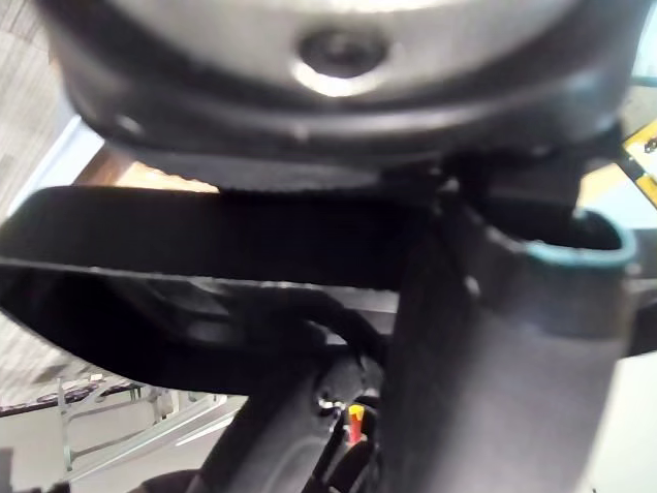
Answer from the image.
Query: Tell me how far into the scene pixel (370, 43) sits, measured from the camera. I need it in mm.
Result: approximately 48 millimeters
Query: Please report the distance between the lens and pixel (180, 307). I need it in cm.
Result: approximately 16.3 centimeters
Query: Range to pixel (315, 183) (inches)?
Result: approximately 2.7 inches
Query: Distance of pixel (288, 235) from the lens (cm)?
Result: approximately 7.5 centimeters
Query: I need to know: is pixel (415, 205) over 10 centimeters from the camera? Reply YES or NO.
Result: NO
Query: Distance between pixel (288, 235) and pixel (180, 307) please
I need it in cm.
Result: approximately 11.6 centimeters
